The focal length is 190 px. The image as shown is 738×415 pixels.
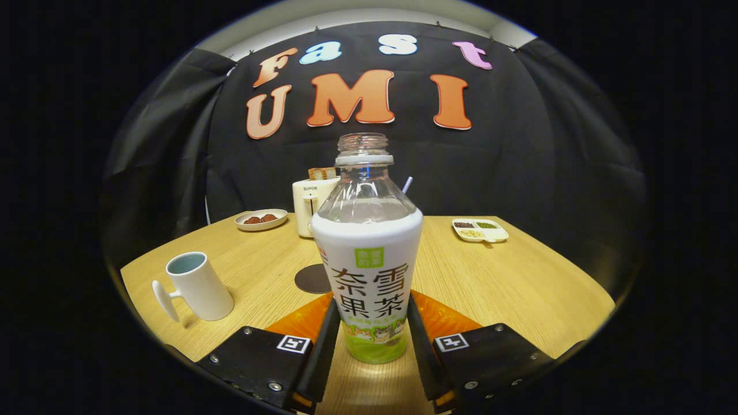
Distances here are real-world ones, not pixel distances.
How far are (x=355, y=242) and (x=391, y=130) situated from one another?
0.61 m

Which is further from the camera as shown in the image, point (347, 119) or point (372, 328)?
point (347, 119)

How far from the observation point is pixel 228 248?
14.13 inches

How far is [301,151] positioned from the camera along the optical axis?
64.9cm

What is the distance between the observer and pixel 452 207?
0.64 m

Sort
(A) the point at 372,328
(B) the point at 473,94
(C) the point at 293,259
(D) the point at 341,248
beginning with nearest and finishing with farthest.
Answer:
1. (D) the point at 341,248
2. (A) the point at 372,328
3. (C) the point at 293,259
4. (B) the point at 473,94

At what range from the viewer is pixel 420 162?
601mm

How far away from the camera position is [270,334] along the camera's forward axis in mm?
66

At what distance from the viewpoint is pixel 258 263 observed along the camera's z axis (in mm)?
306

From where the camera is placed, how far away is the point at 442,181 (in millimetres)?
611

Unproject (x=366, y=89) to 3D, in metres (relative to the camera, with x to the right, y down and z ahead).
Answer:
(-0.026, -0.520, 0.540)

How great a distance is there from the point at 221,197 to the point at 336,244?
1111 millimetres

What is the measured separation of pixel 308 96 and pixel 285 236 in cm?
61.9

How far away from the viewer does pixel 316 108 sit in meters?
0.59

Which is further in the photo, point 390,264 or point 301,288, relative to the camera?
point 301,288

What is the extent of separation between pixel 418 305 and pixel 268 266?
29.4 centimetres

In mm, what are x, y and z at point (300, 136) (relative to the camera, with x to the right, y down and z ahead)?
(-280, -345, 633)
